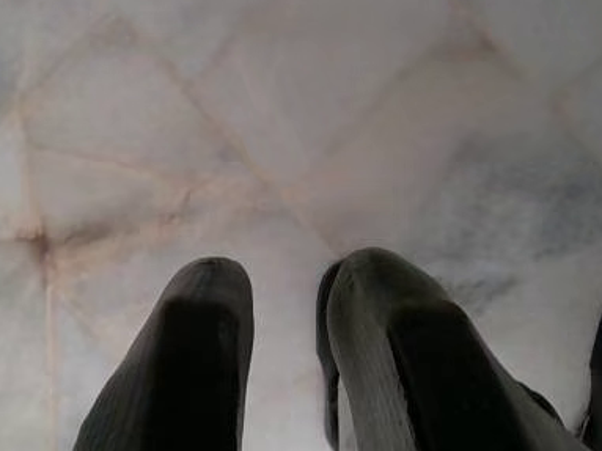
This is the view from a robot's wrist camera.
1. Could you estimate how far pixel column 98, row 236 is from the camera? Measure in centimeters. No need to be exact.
66 centimetres
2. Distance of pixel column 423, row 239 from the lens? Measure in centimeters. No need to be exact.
66 centimetres
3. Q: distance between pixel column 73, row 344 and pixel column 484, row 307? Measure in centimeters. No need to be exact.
43 centimetres
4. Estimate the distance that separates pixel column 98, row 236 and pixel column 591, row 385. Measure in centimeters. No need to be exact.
52 centimetres
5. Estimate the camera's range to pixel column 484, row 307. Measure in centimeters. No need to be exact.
66 centimetres
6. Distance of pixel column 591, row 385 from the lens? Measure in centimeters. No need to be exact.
67 centimetres
